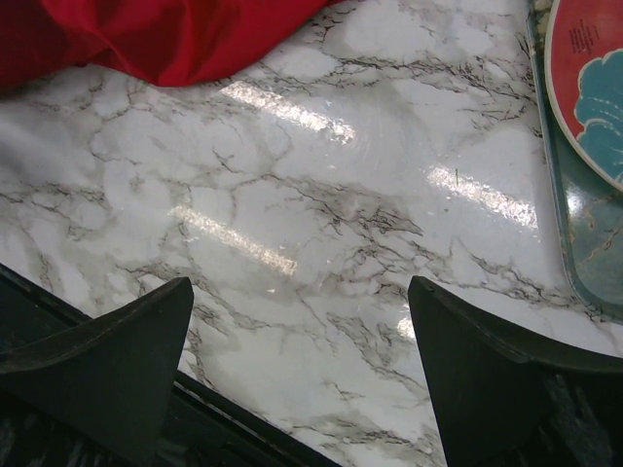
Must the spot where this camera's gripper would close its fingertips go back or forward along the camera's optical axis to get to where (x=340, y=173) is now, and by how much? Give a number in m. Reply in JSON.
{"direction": "forward", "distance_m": 0.152}

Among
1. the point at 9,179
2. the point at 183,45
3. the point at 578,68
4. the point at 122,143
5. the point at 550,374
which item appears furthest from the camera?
the point at 9,179

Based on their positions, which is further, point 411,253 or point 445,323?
point 411,253

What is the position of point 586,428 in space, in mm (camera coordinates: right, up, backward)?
(41, -29, -57)

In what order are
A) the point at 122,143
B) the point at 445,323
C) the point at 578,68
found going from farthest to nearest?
the point at 122,143 > the point at 578,68 > the point at 445,323

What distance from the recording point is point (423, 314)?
13.0 centimetres

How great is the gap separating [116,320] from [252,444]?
292 millimetres

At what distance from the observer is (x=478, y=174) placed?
10.96 inches

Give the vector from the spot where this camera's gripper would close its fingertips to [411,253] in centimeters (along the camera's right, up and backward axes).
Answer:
(8.1, 0.6, -14.5)

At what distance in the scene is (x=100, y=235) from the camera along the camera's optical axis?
357mm

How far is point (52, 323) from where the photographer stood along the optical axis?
381 millimetres

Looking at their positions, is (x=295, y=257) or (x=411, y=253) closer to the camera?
(x=411, y=253)

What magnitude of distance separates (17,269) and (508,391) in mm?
461

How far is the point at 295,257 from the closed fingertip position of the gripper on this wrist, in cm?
16.7

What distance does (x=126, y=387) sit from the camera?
97mm

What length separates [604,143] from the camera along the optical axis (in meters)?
0.239

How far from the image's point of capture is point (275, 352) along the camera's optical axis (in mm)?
327

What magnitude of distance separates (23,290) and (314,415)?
31.9 cm

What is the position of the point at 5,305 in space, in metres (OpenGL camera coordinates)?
(-0.320, -0.072, -0.391)

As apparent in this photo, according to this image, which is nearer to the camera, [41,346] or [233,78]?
[41,346]

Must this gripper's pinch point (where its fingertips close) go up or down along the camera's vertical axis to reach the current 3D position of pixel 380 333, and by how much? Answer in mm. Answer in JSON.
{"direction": "down", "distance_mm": 58}

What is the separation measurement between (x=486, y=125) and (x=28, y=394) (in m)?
0.292

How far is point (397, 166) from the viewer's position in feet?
0.954

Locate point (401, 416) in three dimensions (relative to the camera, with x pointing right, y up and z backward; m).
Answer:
(0.070, -0.146, -0.307)

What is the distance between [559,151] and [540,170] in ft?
0.056

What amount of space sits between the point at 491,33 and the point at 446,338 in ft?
0.825

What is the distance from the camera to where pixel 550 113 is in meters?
0.255
